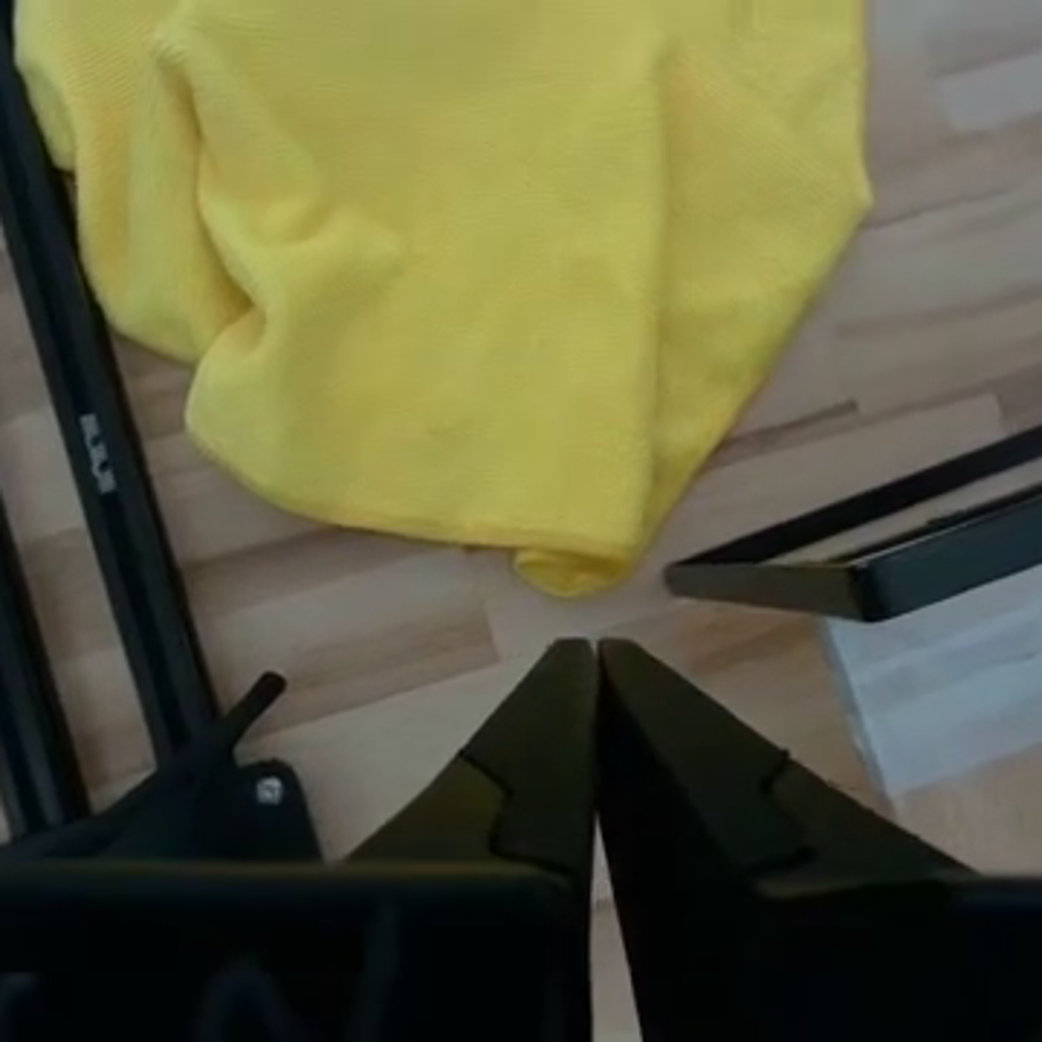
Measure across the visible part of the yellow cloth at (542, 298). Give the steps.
Physical size ≈ 25.8 cm
Edges: (96, 298), (814, 298)
Size in pixels = 814 - 96 = 718 px
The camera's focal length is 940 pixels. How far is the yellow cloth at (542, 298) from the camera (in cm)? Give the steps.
Distance = focal length × physical size / size in pixels = 940 × 25.8 / 718 = 33.8 cm
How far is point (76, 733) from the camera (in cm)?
33.8
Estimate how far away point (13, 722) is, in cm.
32.8
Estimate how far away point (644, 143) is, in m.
0.33
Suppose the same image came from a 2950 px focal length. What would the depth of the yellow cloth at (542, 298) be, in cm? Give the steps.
Distance = focal length × physical size / size in pixels = 2950 × 25.8 / 718 = 106.0 cm
